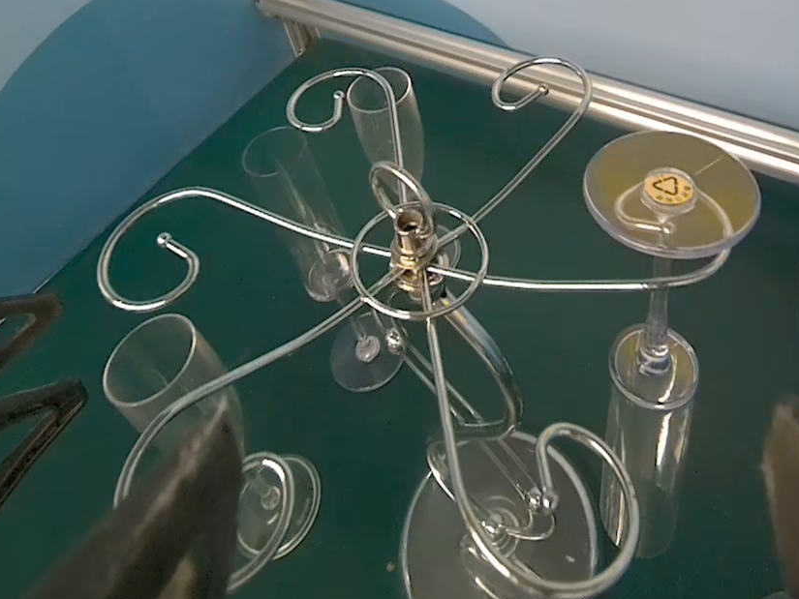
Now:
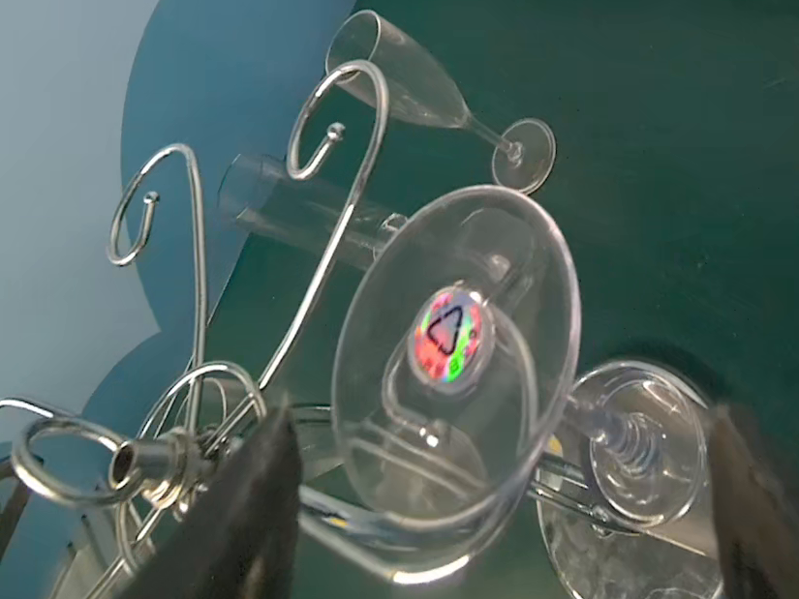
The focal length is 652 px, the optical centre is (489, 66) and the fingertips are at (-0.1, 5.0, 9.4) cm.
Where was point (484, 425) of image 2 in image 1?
[697, 220]
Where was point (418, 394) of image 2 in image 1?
[651, 209]
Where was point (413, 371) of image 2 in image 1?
[646, 197]
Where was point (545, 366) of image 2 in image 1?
[734, 215]
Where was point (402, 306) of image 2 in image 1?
[629, 173]
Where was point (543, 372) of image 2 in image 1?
[733, 216]
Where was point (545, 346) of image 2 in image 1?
[733, 206]
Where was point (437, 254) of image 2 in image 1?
[658, 150]
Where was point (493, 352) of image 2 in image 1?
[698, 200]
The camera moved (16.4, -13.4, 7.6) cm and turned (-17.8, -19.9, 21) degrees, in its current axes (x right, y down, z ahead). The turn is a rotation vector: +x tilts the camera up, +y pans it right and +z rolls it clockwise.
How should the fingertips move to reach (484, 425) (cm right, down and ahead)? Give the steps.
Match in image 1: (697, 220)
Lens distortion: small
With the camera's turn undone = (697, 220) rotated by (17.8, 19.9, -21) degrees = (998, -122)
Shift in y = -122 - 425 = -547 px
Pixels from centre = -122 - 66 = -188 px
Depth = (focal length * move down - pixels from centre * move ahead) / shift = (652 * (-13.4) - (-188) * 7.6) / (-547) = (-8736.8 - (-1428.8)) / (-547) = -7308 / (-547) = 13.4 cm
Right of the camera: about -0.1 cm
Down from the camera: about 6.9 cm
From the fingertips = (right, down, depth) - fingertips = (-0.1, 6.9, 13.4) - (-0.1, 5.0, 9.4) = (0.0, 1.9, 4.0) cm
Between the fingers? no
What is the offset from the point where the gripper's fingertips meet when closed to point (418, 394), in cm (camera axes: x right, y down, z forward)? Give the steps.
Match in image 1: (651, 209)
Lens distortion: small
With the camera's turn undone = (651, 209) rotated by (17.8, 19.9, -21) degrees = (932, -112)
Shift in x = 932 - 418 = 514 px
Pixels from centre = 932 - 489 = 443 px
Depth = (focal length * move right - pixels from centre * move ahead) / shift = (652 * 16.4 - 443 * 7.6) / 514 = (10692.8 - 3366.8) / 514 = 7326 / 514 = 14.3 cm
Right of the camera: about -1.5 cm
Down from the camera: about 6.8 cm
From the fingertips = (right, down, depth) - fingertips = (-1.5, 6.8, 14.3) - (-0.1, 5.0, 9.4) = (-1.4, 1.8, 4.9) cm
Between the fingers? no
